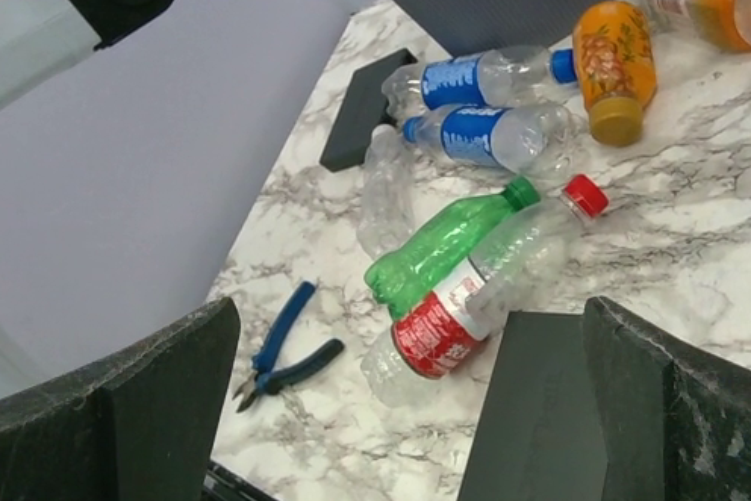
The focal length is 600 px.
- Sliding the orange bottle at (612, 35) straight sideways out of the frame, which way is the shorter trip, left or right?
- right
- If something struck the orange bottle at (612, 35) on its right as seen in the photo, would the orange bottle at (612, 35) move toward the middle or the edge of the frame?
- the middle
